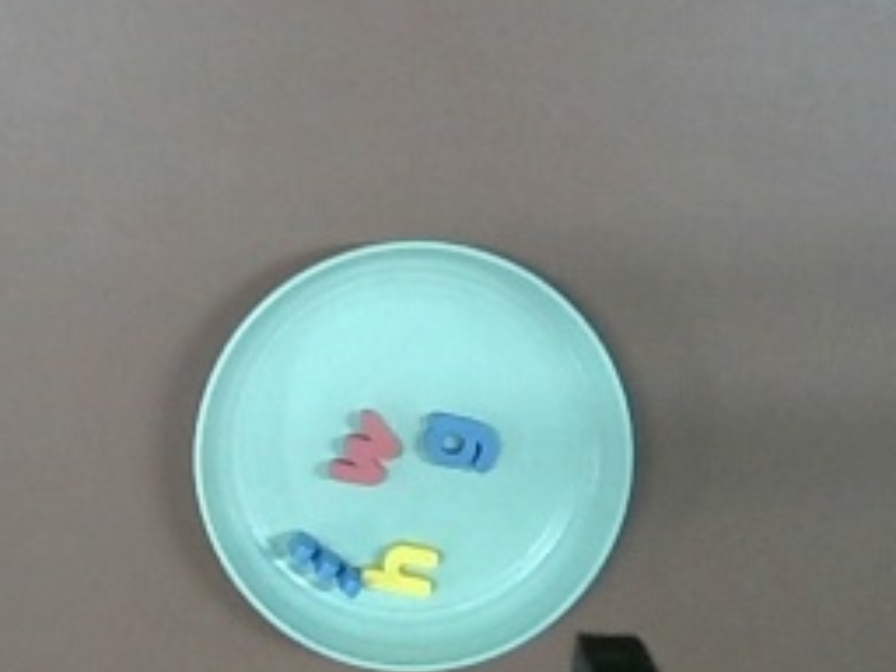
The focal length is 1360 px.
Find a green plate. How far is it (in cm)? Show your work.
Location: (414, 330)
Opposite edges: (197, 456), (631, 456)
Apparent size = 631 - 197 = 434 px
True size ≈ 19.7 cm
Distance from the camera = focal length × true size / apparent size = 1360 × 19.7 / 434 = 61.7 cm
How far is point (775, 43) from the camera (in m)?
0.631
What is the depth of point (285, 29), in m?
0.628
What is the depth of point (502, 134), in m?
0.632
